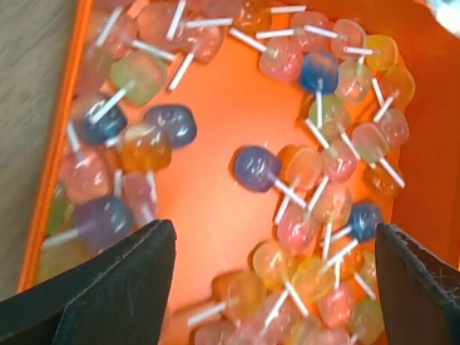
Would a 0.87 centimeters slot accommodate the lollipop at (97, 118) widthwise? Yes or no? No.
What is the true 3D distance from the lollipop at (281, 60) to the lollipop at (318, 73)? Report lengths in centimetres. 2.1 centimeters.
